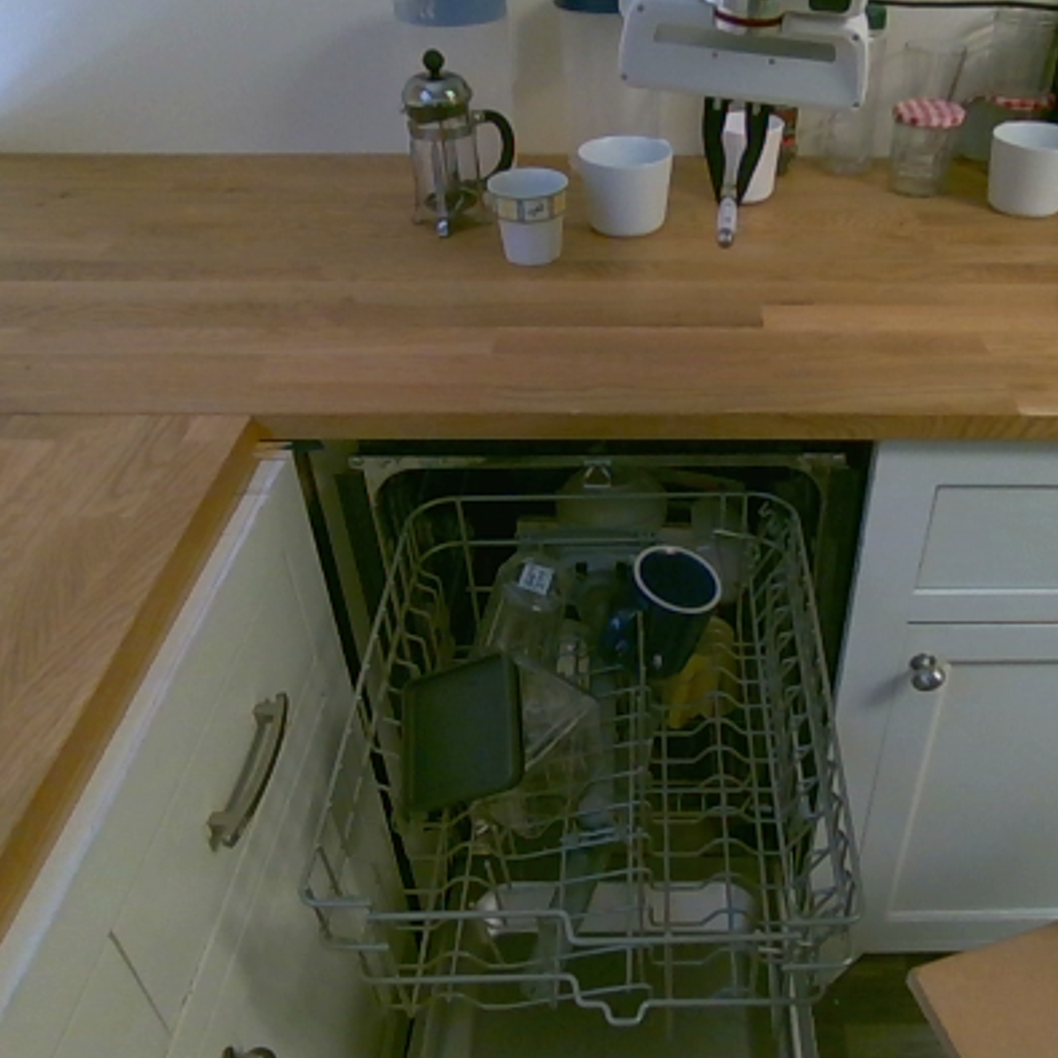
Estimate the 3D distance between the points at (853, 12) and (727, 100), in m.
0.124
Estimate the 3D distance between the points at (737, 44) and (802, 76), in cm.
5.6
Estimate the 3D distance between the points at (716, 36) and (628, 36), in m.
0.069
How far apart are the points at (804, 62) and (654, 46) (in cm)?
11.8
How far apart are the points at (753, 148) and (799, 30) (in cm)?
10.7
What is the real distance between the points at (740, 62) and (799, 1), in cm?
7.1
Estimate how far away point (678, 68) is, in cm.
84.4
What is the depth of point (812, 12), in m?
0.782
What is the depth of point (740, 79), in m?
0.842
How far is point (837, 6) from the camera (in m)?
0.777
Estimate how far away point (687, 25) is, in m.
0.822
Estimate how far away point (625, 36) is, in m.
0.834
